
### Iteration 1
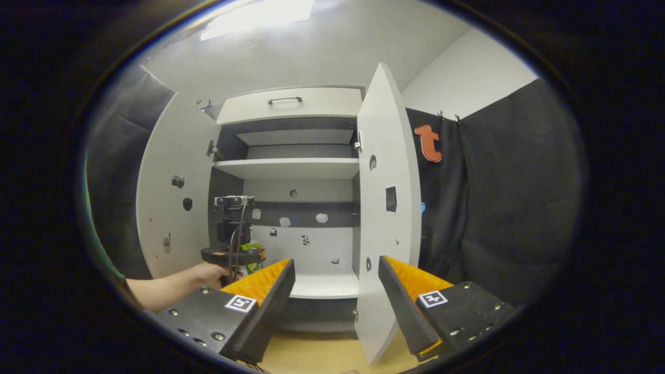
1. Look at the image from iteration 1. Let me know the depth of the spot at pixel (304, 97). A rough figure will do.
48 cm

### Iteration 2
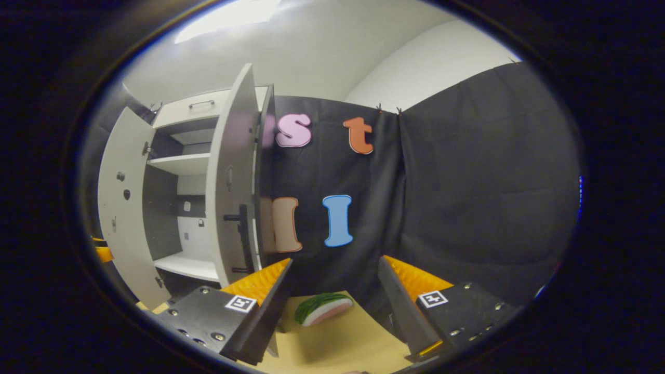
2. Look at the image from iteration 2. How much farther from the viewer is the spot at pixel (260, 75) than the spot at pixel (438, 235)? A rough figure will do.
73 cm
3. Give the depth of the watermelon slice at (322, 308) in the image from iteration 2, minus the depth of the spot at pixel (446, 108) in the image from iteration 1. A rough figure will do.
-52 cm

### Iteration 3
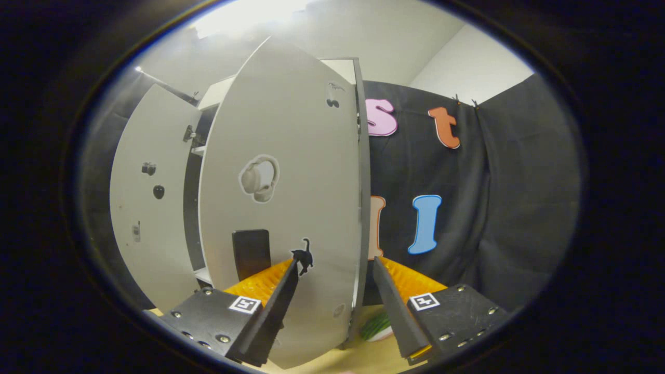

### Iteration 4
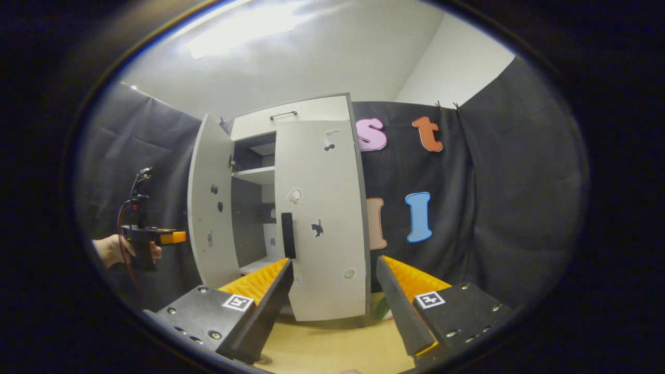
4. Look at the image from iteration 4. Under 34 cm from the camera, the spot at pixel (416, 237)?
no

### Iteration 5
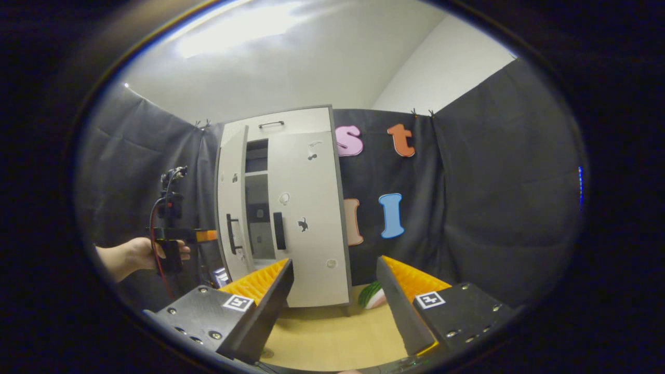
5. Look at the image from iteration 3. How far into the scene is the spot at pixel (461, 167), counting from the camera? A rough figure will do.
66 cm
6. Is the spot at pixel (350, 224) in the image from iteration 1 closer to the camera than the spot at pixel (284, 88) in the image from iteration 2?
yes
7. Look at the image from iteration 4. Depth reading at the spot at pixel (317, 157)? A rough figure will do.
53 cm
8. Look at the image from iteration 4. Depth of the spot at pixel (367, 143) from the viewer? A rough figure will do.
90 cm
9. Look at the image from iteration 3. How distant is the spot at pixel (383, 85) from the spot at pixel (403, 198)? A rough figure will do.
69 cm
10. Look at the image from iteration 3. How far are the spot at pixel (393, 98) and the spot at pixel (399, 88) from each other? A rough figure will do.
12 cm
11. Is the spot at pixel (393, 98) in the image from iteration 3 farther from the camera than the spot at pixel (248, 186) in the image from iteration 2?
yes
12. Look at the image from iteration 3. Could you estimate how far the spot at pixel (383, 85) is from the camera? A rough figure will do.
71 cm
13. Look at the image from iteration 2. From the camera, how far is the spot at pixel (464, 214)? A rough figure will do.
60 cm
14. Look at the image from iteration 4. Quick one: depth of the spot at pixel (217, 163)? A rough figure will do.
49 cm
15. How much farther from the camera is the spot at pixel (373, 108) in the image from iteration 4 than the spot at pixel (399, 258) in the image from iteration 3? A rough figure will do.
27 cm
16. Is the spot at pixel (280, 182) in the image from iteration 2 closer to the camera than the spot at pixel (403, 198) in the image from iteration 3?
no
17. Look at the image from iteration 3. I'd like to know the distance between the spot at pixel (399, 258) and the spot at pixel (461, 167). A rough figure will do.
61 cm
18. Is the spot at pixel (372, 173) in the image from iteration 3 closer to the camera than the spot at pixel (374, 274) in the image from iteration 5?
yes
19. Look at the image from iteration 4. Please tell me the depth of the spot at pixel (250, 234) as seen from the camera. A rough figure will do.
68 cm
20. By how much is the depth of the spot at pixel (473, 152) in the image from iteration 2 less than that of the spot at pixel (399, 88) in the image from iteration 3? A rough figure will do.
16 cm
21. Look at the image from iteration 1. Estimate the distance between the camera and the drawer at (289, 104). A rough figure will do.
47 cm
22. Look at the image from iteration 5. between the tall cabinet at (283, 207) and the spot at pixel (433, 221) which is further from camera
the spot at pixel (433, 221)
